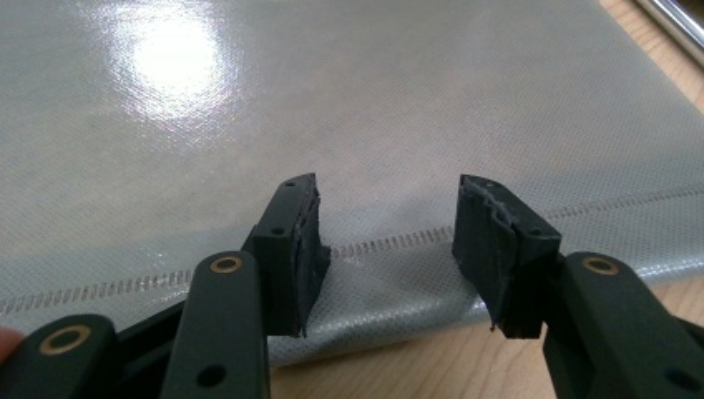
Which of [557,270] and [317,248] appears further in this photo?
[317,248]

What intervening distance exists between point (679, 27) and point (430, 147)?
15.7 centimetres

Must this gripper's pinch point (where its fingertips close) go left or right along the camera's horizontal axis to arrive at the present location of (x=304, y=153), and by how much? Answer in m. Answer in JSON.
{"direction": "left", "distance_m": 0.026}

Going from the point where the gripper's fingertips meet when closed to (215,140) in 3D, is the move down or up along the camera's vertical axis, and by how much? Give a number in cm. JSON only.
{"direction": "up", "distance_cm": 2.3}

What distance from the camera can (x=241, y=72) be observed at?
0.495ft

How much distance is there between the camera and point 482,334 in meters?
0.091

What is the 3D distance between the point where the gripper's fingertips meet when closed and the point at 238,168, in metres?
0.049

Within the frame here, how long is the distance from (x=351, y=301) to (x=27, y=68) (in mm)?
165

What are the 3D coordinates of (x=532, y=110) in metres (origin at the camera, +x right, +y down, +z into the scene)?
(0.073, -0.036, 0.144)

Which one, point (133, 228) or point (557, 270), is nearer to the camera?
point (557, 270)

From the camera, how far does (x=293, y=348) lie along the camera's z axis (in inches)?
3.39

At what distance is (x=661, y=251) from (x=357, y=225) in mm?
87

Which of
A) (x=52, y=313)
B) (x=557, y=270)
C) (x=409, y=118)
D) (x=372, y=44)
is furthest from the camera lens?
(x=372, y=44)

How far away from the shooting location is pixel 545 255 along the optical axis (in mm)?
68

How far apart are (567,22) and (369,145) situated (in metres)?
0.135

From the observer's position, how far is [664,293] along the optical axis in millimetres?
99

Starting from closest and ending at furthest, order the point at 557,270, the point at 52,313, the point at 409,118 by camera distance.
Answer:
the point at 557,270 < the point at 52,313 < the point at 409,118

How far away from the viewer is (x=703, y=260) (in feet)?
0.329

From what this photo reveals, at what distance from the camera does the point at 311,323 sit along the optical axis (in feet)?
0.294

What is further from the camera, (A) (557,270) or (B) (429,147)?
(B) (429,147)

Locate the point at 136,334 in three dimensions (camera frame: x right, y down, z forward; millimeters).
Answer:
(-37, 23, 62)

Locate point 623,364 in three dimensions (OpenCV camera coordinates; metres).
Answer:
(0.035, 0.021, 0.045)

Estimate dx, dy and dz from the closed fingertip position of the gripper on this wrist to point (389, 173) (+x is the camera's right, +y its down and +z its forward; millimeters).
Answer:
(3, -11, 9)

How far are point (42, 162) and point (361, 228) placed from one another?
106 millimetres

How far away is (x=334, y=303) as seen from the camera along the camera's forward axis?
93 millimetres

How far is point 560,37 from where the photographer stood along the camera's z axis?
0.172m

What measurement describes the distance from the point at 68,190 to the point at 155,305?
49mm
